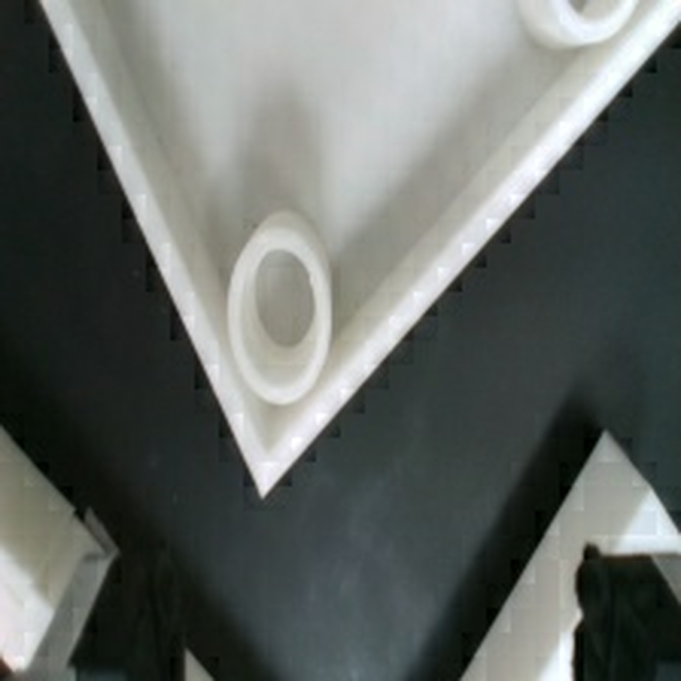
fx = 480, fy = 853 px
Q1. Measure the straight-line distance from the spot at [421, 354] to the spot at [86, 469].
A) 129 mm B) 265 mm
A1. A

Q2. Could you estimate how far the spot at [180, 135] is from the camera?
A) 324 mm B) 1265 mm C) 164 mm D) 640 mm
A2. C

Q3. How far off is the spot at [28, 542] from whoever took this picture?
A) 108 mm B) 161 mm
A3. B

Q4. Is the spot at [86, 44] at less than 200 mm from the camera?
A) Yes B) No
A4. A

Q5. Estimate the camera's range to the spot at [229, 202].
A) 1713 mm B) 790 mm C) 168 mm D) 364 mm
A5. C

Q6. Tell me how far into the scene the spot at [86, 469] sits, measured from the camera.
A) 596 mm B) 183 mm C) 330 mm D) 1078 mm
A6. B

Q7. If I'm looking through this camera, how far away is the spot at [421, 354]?
A) 91 mm B) 183 mm
A7. B

Q8. depth of the spot at [411, 138]
A) 93 mm B) 544 mm C) 168 mm D) 302 mm
A8. C

